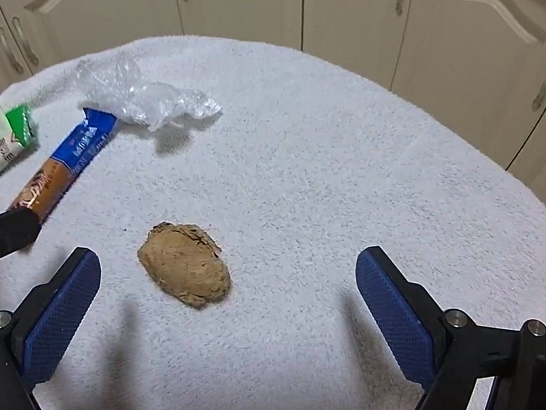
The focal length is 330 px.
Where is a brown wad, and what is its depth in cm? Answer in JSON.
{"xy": [186, 271], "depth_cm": 13.2}
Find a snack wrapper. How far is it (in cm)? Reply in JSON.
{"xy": [69, 159], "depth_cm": 19.3}
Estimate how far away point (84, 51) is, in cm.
74.7
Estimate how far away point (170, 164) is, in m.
0.194
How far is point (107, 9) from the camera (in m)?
0.707
